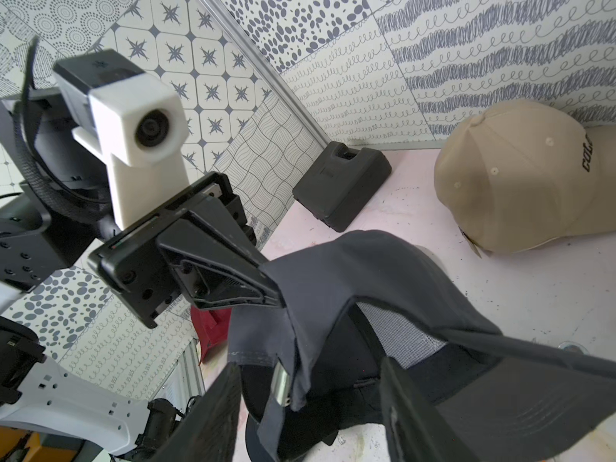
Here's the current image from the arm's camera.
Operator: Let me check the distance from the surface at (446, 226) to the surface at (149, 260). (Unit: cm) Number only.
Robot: 42.3
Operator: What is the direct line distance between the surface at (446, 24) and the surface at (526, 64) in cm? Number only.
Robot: 12.2
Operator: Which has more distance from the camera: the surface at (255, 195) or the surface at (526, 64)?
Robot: surface at (255, 195)
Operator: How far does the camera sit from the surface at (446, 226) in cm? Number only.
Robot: 42.7
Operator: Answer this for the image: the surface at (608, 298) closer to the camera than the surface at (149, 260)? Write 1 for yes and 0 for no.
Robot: 0
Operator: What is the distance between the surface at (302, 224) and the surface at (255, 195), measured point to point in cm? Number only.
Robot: 19.1
